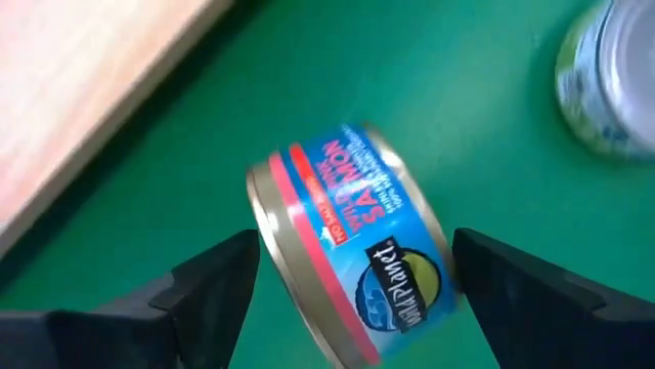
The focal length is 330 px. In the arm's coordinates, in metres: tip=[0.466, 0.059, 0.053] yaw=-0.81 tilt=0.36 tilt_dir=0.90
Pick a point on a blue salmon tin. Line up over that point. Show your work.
Blue salmon tin: at (352, 241)
Going straight down, the gripper lands at: (360, 245)
Offset right in the picture ≈ -0.002 m
Offset up in the picture ≈ 0.005 m
Picture right, in the arm's axes = (cos(yaw), sin(yaw)) = (cos(-0.81), sin(-0.81)) = (0.689, -0.724)
Picture up, in the arm's axes = (-sin(yaw), cos(yaw)) = (0.724, 0.689)
Move = offset right × picture right + offset up × picture up = -0.002 × (0.689, -0.724) + 0.005 × (0.724, 0.689) = (0.002, 0.005) m
Target = tip + move = (0.466, 0.059) + (0.002, 0.005) = (0.468, 0.064) m
Distance to move = √(0.002² + 0.005²) = 0.005 m
Lined up before the move (within 0.02 m)? 0.005 < 0.02, so yes
